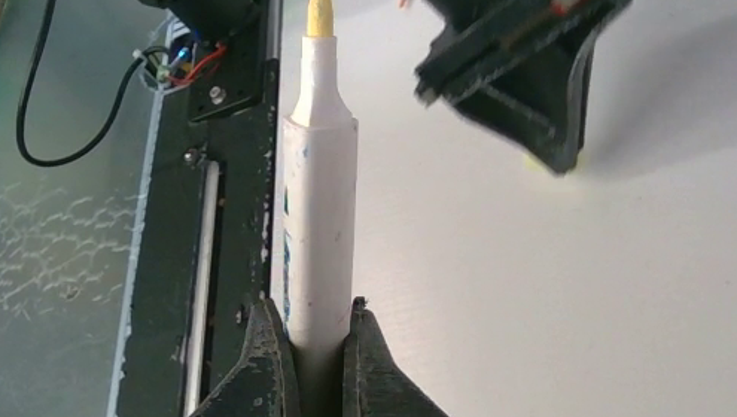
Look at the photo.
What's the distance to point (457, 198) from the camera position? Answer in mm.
roughly 393 millimetres
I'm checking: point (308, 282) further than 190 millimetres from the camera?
no
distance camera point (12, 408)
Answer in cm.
roughly 47.7 centimetres
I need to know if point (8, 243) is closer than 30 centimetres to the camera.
no
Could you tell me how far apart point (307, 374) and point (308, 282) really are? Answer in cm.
roughly 1.5 centimetres
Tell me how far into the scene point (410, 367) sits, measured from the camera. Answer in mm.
roughly 357 millimetres
